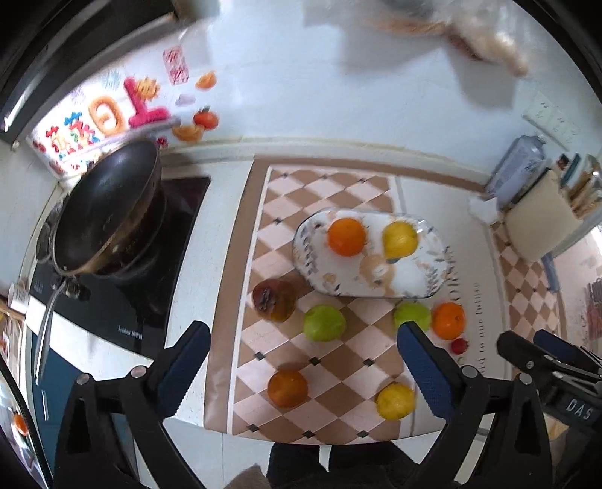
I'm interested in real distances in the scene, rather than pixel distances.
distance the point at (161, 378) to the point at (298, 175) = 473 mm.
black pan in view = 1.
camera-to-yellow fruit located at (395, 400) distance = 250 mm.
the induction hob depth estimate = 341 mm.
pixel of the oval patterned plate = (425, 278)
